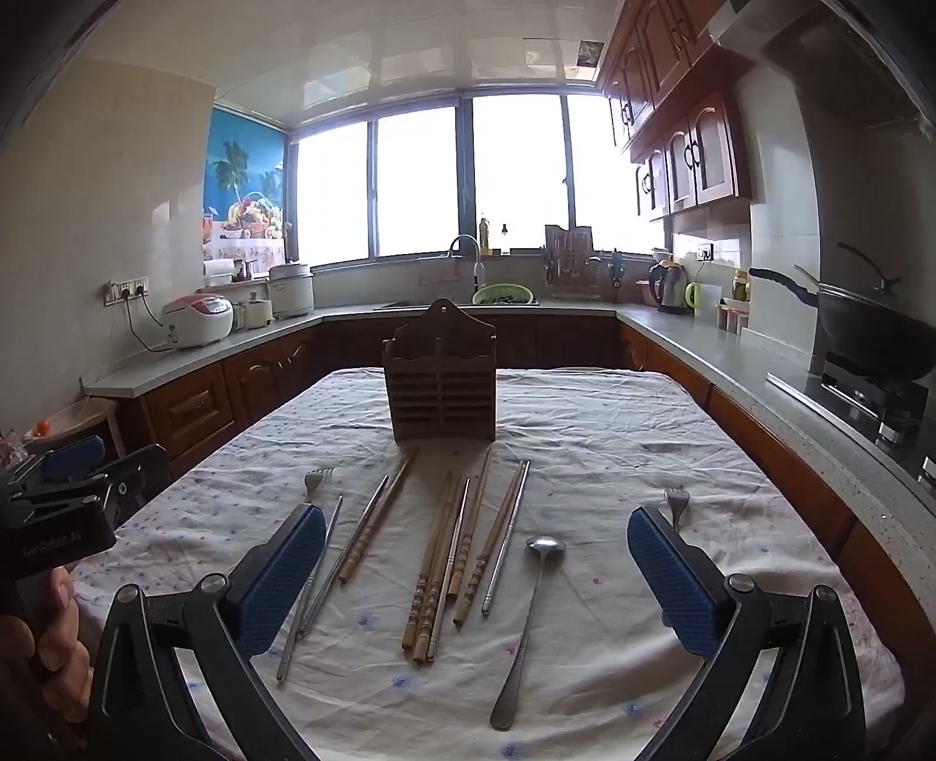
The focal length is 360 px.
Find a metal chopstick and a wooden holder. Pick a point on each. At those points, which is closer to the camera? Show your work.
Metal chopstick: pixel (502, 553), depth ≈ 28.4 cm
Wooden holder: pixel (440, 360), depth ≈ 45.4 cm
Depths: 28.4 < 45.4
Closer to the camera: metal chopstick
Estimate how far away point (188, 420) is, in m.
0.903
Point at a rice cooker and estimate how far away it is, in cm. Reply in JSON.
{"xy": [291, 281], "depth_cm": 169.2}
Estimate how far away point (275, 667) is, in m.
0.165
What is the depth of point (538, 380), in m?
0.720
